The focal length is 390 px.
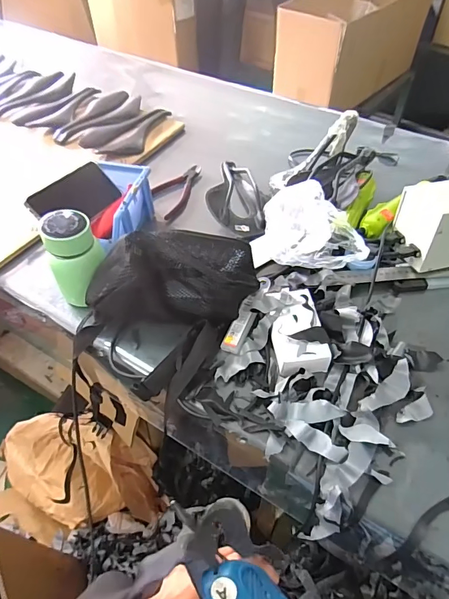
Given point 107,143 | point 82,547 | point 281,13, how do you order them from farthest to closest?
point 281,13, point 82,547, point 107,143

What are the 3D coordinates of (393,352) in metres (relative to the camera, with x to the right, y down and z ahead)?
(0.226, 0.073, 0.511)

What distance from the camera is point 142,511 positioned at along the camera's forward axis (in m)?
1.00

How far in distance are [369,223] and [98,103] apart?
733mm

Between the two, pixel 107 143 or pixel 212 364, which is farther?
pixel 107 143

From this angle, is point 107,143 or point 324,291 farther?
point 107,143

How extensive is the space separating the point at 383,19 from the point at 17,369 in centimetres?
211.0

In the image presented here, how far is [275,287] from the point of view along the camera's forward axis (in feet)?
1.88

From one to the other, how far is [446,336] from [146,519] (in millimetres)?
876

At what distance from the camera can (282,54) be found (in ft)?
6.39

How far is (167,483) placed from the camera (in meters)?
1.00

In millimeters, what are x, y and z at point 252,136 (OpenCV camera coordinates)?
(66, -360, 971)

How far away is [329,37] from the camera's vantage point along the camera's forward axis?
177.2cm

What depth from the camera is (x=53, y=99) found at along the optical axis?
1.05 m

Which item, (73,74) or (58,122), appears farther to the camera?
(73,74)

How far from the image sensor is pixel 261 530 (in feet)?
2.75

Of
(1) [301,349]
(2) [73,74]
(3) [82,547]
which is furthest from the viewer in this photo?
(2) [73,74]

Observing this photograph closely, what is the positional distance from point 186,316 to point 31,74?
0.99 meters

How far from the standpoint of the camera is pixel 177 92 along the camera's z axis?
1163 mm

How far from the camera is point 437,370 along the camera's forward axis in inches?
20.29

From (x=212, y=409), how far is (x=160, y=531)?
75.3 cm

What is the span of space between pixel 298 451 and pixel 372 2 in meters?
2.64

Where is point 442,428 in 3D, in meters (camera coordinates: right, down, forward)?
(0.265, 0.158, 0.448)
